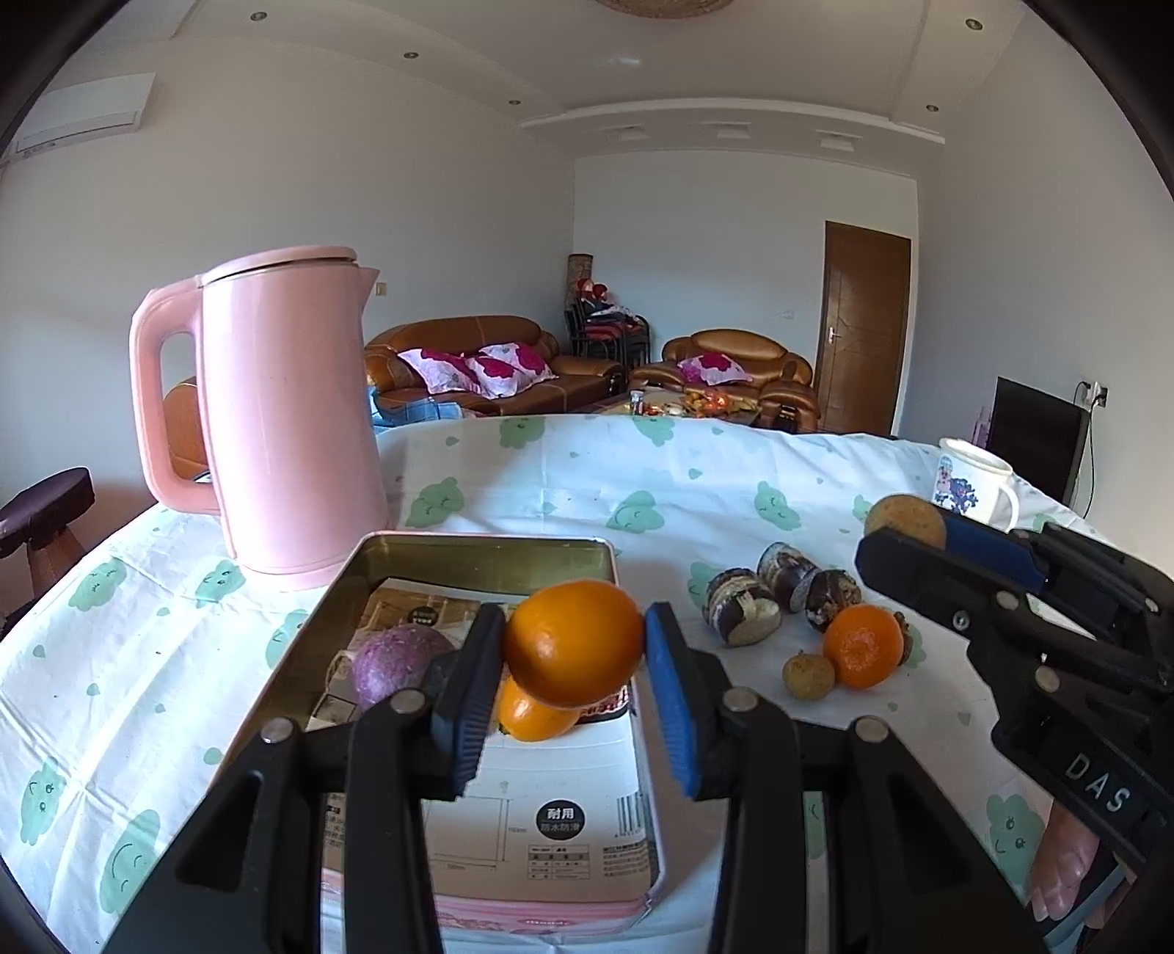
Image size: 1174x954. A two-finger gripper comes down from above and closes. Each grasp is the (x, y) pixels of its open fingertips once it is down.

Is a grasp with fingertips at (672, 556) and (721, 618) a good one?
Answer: No

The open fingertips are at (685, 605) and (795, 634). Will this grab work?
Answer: Yes

